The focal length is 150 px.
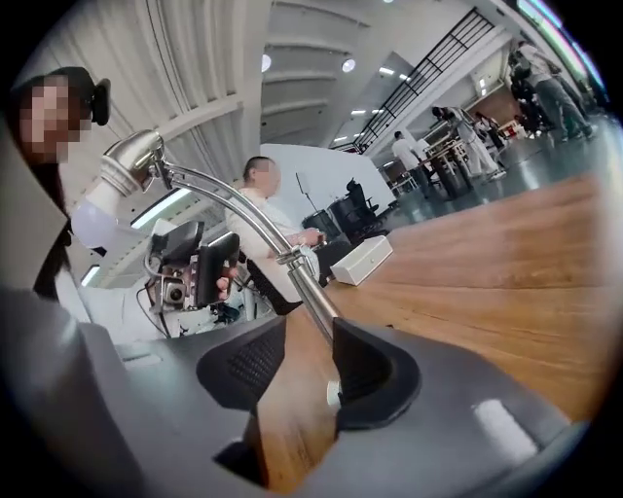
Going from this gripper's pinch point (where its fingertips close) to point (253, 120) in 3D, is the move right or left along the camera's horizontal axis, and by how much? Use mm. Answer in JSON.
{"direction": "left", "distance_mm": 709}

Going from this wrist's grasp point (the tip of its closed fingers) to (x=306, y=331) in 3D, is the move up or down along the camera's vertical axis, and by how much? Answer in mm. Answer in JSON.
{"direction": "down", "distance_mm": 237}

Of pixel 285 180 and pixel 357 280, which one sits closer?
pixel 357 280

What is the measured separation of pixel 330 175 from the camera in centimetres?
375.3

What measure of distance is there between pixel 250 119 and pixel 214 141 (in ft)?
2.317

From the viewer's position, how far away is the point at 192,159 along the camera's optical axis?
5.644ft

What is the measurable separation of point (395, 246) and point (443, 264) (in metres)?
0.314

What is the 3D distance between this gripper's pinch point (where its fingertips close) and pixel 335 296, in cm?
48.7

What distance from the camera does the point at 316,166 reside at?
3.674 m

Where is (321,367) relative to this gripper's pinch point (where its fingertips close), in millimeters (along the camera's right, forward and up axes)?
(39, 174, -225)

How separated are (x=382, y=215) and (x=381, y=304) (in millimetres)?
4385

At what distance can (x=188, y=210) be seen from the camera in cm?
270.8

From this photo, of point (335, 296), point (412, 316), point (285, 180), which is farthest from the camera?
point (285, 180)

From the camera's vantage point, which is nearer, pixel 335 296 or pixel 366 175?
pixel 335 296

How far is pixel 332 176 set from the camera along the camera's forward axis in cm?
376.4

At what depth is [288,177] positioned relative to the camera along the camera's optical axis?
10.885ft

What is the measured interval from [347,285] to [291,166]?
3604mm

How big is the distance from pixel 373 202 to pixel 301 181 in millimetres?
2549

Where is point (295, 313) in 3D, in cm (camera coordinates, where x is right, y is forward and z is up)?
(-5.7, 63.2, -30.7)

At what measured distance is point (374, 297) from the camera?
0.408 meters

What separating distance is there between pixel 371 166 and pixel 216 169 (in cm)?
462.4

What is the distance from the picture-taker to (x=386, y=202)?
428.6cm

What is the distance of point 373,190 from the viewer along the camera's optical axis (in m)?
4.187

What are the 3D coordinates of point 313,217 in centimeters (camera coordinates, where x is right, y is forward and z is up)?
(12.3, 301.3, 59.9)

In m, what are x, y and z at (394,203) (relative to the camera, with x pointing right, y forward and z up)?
(2.831, 4.303, 1.387)

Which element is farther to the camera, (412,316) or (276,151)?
(276,151)

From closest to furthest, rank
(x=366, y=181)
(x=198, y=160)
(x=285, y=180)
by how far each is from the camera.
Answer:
(x=198, y=160), (x=285, y=180), (x=366, y=181)
